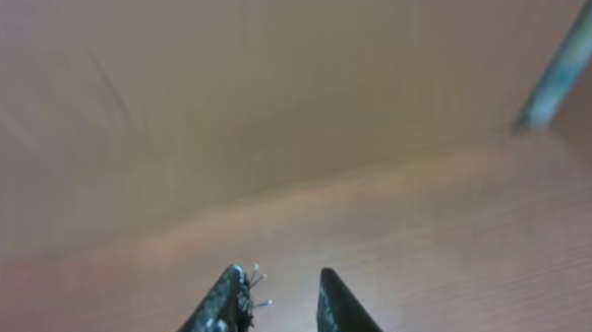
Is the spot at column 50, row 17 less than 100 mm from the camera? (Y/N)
N
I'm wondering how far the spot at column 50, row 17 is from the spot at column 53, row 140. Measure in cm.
18.3
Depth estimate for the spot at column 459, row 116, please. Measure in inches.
24.2
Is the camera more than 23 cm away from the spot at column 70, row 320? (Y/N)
Y
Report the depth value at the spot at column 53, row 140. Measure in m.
0.448
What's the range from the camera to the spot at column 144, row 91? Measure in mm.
427
